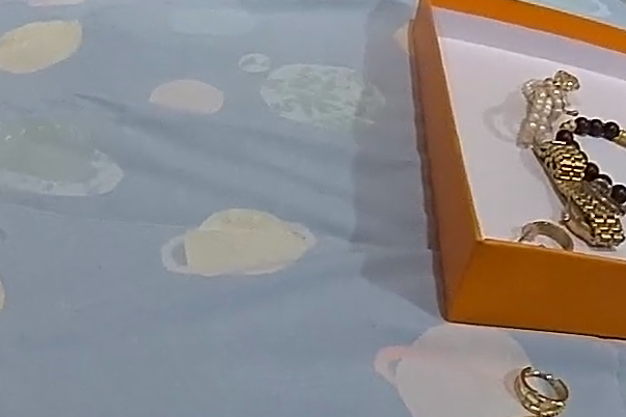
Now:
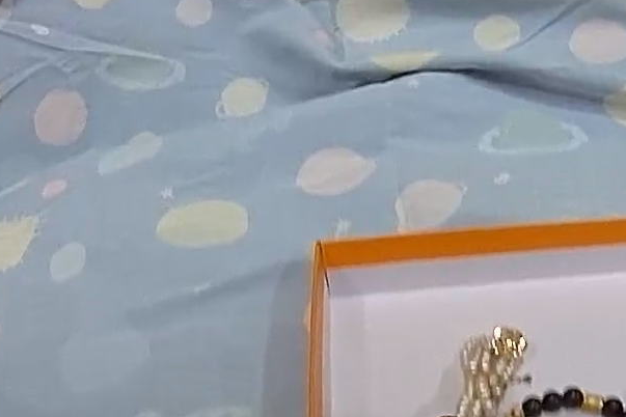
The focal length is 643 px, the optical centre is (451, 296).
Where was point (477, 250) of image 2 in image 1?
[542, 26]
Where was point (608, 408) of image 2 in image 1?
out of view
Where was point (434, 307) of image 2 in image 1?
[501, 57]
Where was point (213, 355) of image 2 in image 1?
[317, 37]
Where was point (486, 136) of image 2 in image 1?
out of view
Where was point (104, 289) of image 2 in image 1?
out of view
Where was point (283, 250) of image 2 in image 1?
out of view
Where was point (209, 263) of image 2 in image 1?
out of view
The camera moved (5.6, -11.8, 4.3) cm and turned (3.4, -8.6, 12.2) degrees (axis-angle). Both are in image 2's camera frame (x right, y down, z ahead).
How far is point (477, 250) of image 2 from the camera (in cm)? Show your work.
Same point in image 1: (542, 26)
Lens distortion: too large to triangulate
Depth by eye ≈ 27.7 cm
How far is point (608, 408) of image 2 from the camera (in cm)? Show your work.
Same point in image 1: out of view, so can't triangulate
Depth by eye ≈ 23.2 cm
